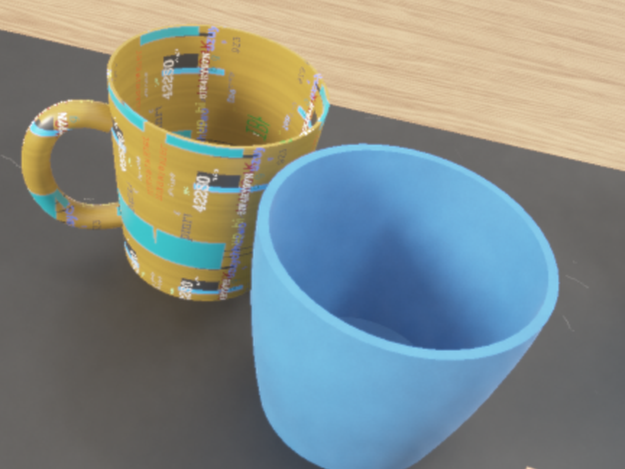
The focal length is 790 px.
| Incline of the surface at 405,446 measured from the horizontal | 79° |
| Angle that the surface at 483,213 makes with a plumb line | 3° |
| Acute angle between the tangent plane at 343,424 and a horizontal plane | 81° |
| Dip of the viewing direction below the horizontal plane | 41° |
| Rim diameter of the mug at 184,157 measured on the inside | 0.078 m |
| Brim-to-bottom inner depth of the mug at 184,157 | 0.077 m |
